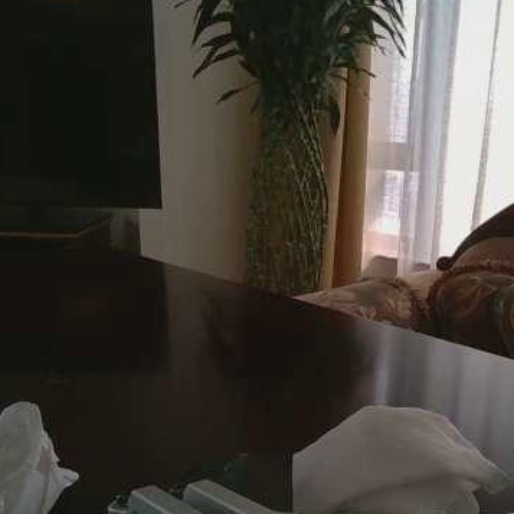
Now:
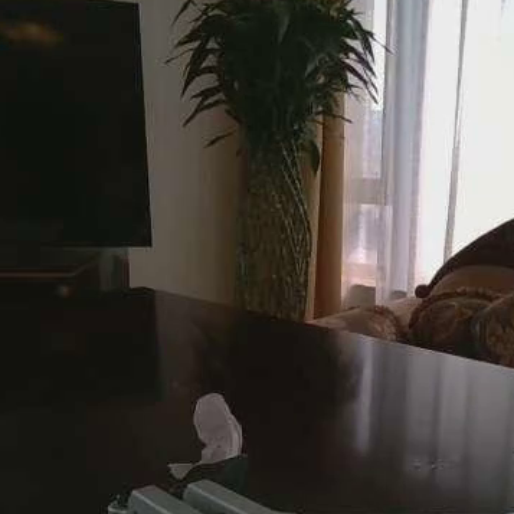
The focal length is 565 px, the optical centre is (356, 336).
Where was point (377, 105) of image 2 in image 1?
[405, 60]
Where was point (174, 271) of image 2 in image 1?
[188, 235]
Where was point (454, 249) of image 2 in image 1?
[481, 219]
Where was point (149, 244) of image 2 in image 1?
[159, 206]
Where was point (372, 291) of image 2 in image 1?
[394, 263]
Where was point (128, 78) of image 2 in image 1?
[137, 25]
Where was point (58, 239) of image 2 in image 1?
[63, 198]
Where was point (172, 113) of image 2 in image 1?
[182, 61]
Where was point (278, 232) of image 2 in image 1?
[292, 196]
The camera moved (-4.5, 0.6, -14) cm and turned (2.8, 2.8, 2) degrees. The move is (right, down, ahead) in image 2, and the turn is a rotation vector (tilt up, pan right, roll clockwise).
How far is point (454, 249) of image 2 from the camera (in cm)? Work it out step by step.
Same point in image 1: (481, 219)
Lens distortion: small
Corrected for the turn = (481, 219) rotated by (-2.8, -2.8, -2) degrees = (448, 245)
Parallax in x = 448 - 454 = -6 px, too small to triangulate
Depth by eye ~ 250.5 cm
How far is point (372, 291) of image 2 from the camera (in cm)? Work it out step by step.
Same point in image 1: (394, 263)
Lens distortion: small
Corrected for the turn = (394, 263) rotated by (-2.8, -2.8, -2) degrees = (364, 290)
Parallax in x = 364 - 372 = -8 px, too small to triangulate
Depth by eye ~ 286.9 cm
